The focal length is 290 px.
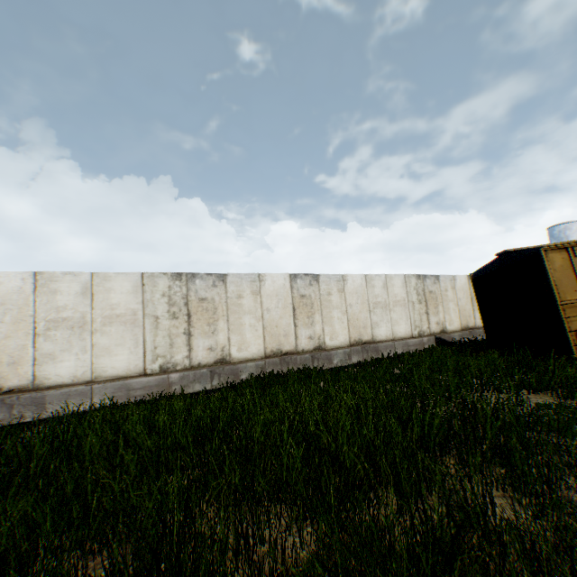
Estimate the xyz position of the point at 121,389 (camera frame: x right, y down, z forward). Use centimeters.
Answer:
(-452, 274, 780)

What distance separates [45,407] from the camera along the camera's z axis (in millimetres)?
7047

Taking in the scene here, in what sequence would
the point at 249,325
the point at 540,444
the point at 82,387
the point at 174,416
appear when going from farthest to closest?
the point at 249,325
the point at 82,387
the point at 174,416
the point at 540,444

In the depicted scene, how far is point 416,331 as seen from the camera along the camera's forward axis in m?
13.4

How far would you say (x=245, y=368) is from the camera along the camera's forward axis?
945 cm

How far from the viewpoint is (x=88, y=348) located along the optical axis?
7.64 meters

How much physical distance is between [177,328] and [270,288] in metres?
3.37

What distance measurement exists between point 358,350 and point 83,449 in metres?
9.49

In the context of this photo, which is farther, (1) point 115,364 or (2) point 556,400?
(1) point 115,364

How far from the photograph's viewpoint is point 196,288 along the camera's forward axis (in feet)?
29.9

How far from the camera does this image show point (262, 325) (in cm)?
998

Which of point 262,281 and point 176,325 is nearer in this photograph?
point 176,325

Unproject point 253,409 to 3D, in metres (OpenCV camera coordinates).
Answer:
(-0.70, 2.44, 5.80)

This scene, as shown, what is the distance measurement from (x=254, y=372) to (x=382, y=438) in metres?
6.05

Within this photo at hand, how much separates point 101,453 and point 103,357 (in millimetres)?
4148

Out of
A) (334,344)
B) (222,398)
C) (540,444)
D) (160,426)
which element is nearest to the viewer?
(540,444)

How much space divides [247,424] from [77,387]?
17.2 feet

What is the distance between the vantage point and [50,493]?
11.1 feet

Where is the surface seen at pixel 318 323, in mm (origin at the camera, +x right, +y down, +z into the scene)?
(1154, 1326, 11023)

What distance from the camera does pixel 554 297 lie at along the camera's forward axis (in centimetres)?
820

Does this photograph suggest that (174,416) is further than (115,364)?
No

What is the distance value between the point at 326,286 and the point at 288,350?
2.99 m

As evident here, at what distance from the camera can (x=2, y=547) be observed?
7.99 feet
